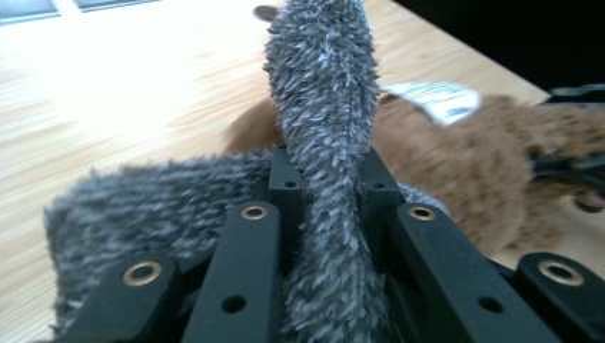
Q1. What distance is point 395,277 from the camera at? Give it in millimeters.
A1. 77

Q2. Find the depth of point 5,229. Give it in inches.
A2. 7.9

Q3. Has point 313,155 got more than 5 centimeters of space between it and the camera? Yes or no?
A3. Yes.

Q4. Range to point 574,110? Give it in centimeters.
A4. 21.9

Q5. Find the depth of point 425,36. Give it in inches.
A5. 19.7

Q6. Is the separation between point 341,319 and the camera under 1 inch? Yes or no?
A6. No.

